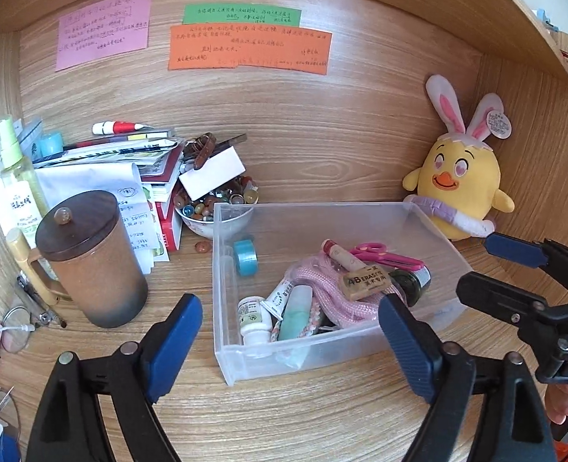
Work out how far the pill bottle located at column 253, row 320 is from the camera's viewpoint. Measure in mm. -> 201
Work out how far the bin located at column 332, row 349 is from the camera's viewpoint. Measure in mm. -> 167
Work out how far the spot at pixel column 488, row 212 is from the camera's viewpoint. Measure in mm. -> 322
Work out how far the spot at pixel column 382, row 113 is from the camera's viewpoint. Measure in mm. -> 340
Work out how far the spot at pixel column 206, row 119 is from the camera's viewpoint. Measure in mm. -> 295
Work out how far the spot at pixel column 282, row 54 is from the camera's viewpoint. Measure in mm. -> 262
